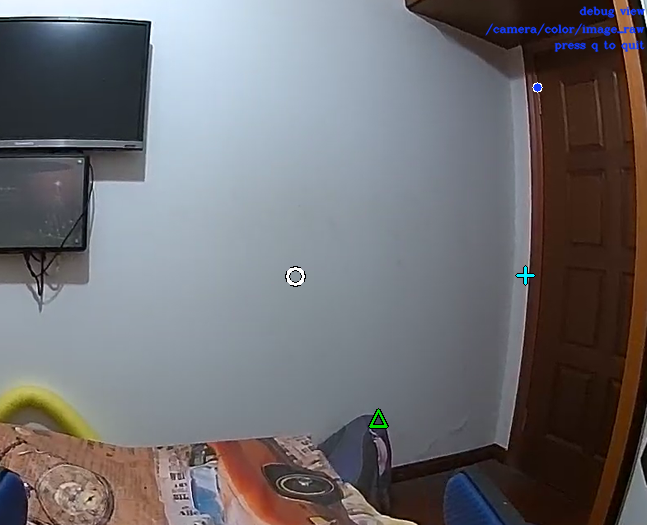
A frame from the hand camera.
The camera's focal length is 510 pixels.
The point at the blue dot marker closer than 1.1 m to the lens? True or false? false
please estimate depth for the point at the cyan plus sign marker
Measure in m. 2.27
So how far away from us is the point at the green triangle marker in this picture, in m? 1.70
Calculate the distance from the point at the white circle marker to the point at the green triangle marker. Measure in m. 0.57
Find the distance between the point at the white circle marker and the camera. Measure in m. 1.77
